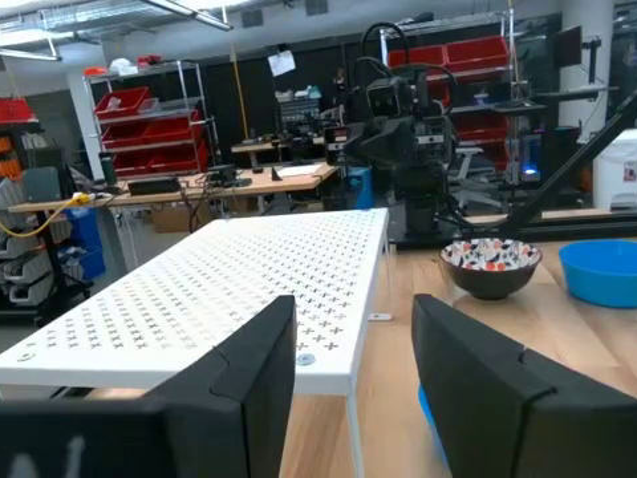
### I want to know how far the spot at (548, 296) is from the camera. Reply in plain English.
Close to 0.53 metres.

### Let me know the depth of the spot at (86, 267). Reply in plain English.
Somewhere near 3.11 metres.

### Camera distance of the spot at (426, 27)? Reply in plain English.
It's about 3.66 metres away.

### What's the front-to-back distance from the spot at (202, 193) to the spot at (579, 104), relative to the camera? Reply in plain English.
Roughly 1.52 metres farther from the camera.

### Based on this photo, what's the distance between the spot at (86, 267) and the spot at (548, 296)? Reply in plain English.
It comes to 3.26 metres.

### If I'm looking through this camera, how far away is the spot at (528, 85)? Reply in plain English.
Around 3.53 metres.

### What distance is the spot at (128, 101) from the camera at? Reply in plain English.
About 3.93 metres from the camera.

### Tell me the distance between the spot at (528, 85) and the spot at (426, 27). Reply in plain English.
Straight line: 0.98 metres.

